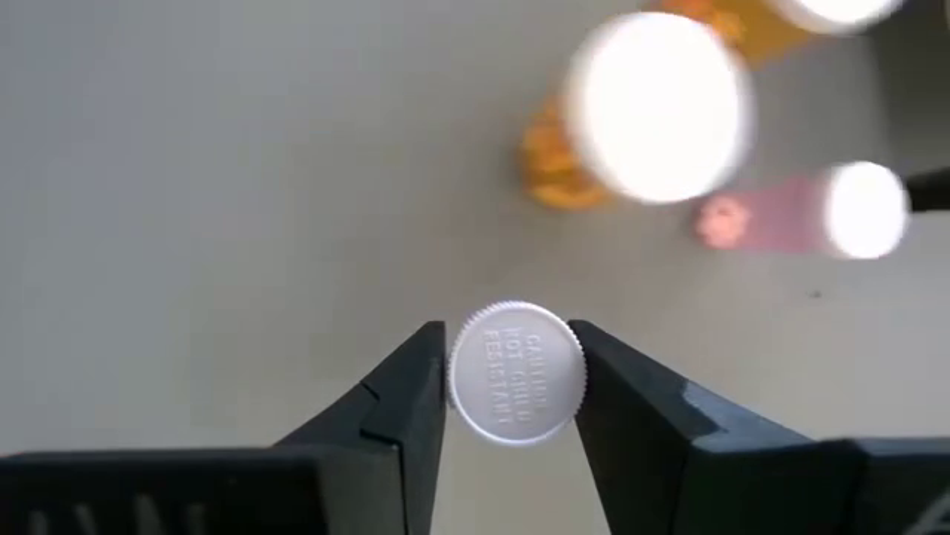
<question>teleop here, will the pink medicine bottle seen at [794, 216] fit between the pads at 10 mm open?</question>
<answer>no</answer>
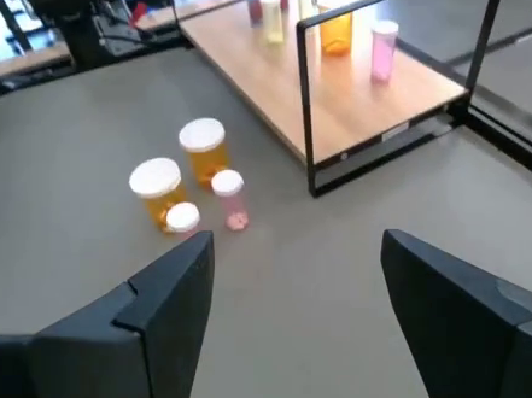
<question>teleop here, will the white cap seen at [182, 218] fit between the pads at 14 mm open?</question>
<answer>no</answer>
